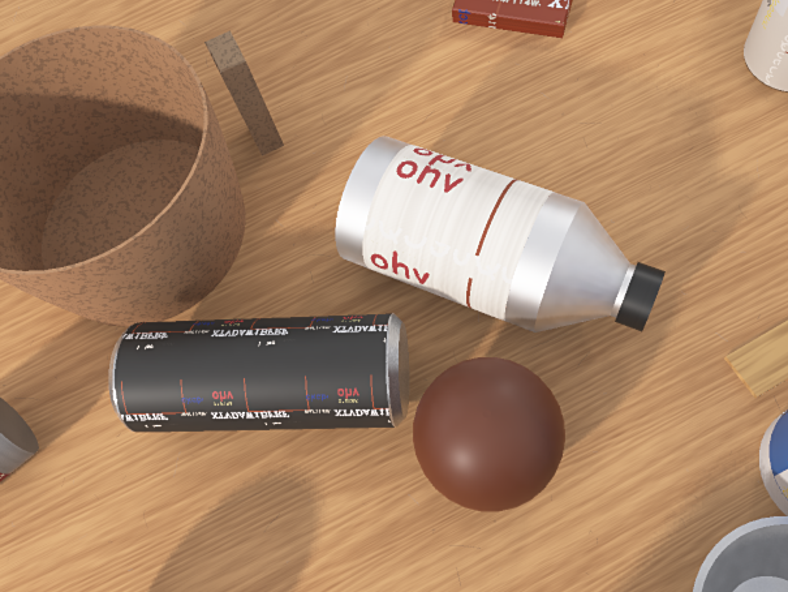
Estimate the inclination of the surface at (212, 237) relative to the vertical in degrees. 7
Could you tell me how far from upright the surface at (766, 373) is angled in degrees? 90
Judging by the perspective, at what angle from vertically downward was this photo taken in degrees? 24
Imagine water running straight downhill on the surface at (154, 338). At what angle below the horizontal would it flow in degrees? 25
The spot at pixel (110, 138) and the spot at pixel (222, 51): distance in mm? 106
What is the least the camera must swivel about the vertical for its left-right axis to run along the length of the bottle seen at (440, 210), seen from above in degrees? 26
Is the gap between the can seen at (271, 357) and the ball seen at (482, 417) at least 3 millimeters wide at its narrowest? Yes.
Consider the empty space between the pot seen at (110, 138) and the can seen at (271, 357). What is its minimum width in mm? 10
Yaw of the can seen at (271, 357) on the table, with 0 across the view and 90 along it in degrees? 1
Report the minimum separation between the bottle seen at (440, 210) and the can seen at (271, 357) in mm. 19
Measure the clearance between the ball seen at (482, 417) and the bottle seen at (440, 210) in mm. 21
